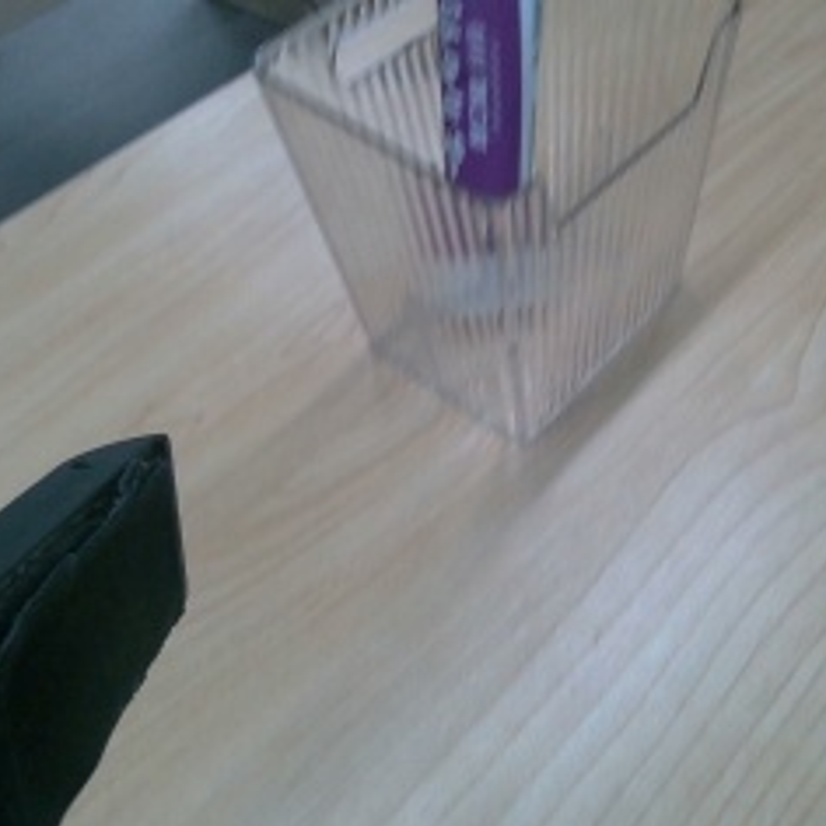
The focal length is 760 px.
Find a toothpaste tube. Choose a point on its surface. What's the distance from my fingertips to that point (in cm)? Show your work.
Where the fingertips would meet: at (509, 470), depth ≈ 11.4 cm
Toothpaste tube: at (484, 99), depth ≈ 23.7 cm
Forward = object depth - fingertip depth = 23.7 - 11.4 = 12.3 cm
Right of the fingertips ≈ 0.3 cm
Down from the fingertips ≈ -10.8 cm
Distance = sqrt(forward^2 + right^2 + down^2) = sqrt(12.3^2 + 0.3^2 + (-10.8)^2) = 16.4 cm
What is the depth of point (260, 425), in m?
0.28
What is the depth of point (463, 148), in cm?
24.8
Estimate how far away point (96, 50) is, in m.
1.75
